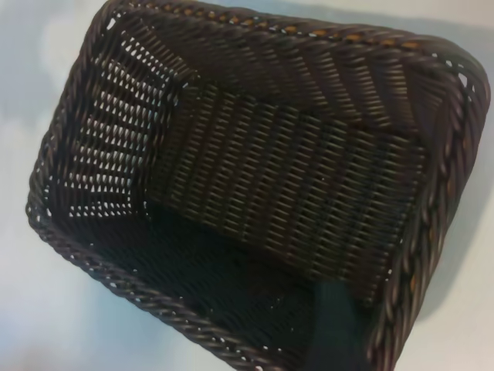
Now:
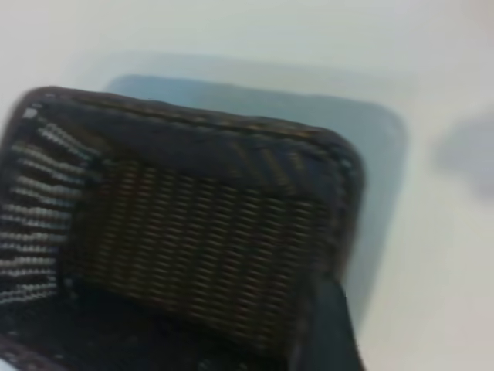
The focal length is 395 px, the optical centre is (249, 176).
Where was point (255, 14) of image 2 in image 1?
out of view
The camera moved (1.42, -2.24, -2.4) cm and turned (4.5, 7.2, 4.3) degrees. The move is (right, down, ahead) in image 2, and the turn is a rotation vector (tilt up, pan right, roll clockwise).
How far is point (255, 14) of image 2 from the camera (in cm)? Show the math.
In image 1: out of view, so can't triangulate
Estimated depth ≈ 35.2 cm
